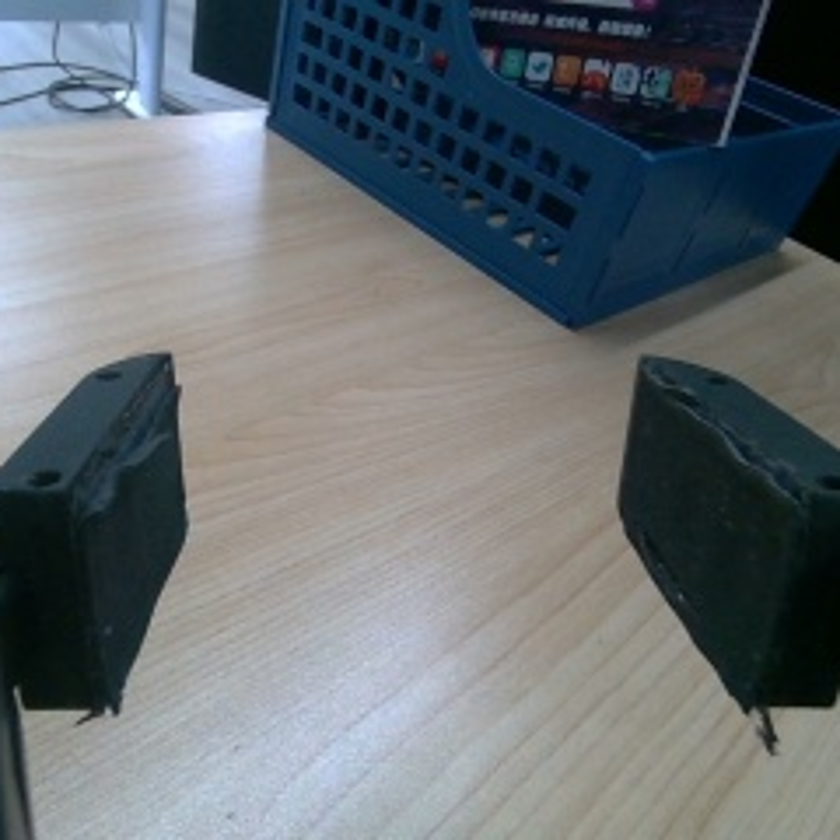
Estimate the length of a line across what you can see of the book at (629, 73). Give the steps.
Real span ~ 11.7 cm
Edge pixels: (495, 73), (747, 73)
Span in pixels = 747 - 495 = 252 px
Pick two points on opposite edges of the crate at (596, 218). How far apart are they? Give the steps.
Real span ~ 33.9 cm
Edge pixels: (271, 100), (782, 234)
Span in pixels = sqrt((782 - 271)**2 + (234 - 100)**2) = 528 px
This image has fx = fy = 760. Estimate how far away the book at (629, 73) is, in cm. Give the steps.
Depth = focal length * real span / span in pixels = 760 * 11.7 / 252 = 35.3 cm
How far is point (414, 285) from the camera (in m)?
0.374
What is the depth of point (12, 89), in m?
1.971
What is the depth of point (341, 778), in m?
0.183
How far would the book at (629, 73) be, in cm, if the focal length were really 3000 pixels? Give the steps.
Depth = focal length * real span / span in pixels = 3000 * 11.7 / 252 = 139.3 cm
